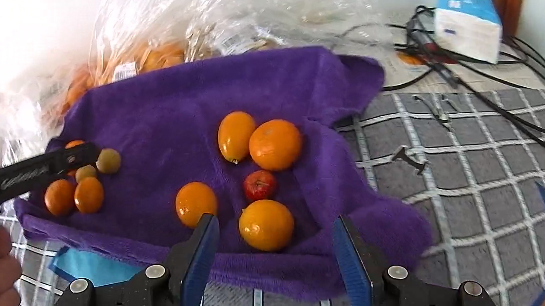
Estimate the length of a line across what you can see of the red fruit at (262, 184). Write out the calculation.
Physical span ≈ 2.4 cm
Opposite edges: (243, 188), (276, 182)
Span in the image = √((276 - 243)² + (188 - 182)²) = 34 px
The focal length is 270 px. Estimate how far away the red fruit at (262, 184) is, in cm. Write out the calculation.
Depth = focal length × physical span / span in the image = 270 × 2.4 / 34 = 19.1 cm
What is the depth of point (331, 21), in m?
0.31
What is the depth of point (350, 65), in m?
0.24
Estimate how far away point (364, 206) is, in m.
0.14
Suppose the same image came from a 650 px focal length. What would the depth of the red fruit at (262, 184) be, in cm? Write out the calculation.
Depth = focal length × physical span / span in the image = 650 × 2.4 / 34 = 45.9 cm
